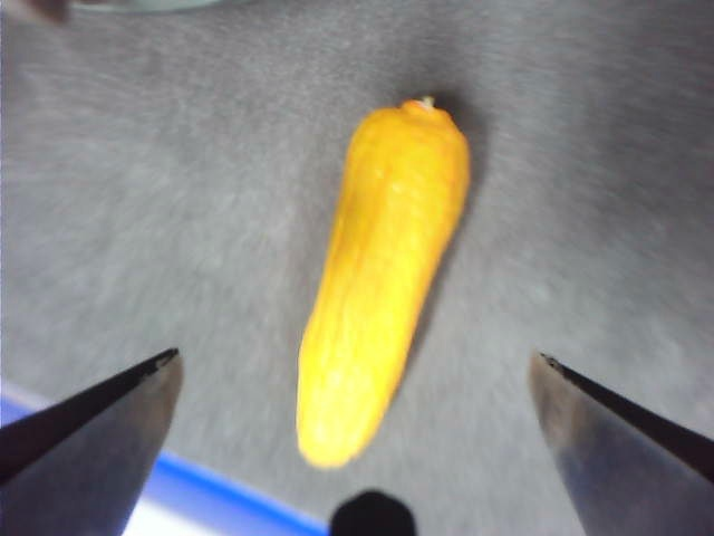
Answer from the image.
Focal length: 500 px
* **gap fingertips the corn located at (379, 280) (cm):** 3.9
